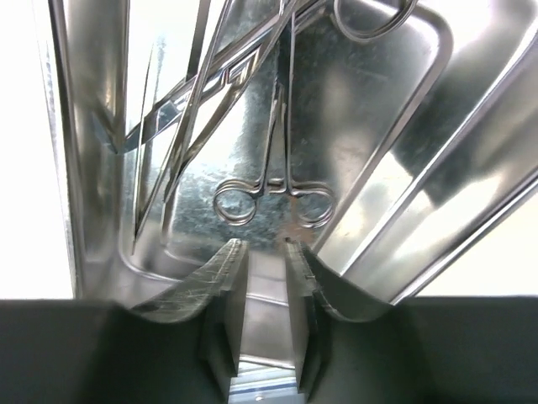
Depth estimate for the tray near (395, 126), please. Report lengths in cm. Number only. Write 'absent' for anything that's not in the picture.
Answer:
14.6
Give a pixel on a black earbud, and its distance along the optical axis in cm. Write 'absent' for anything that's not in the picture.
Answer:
absent
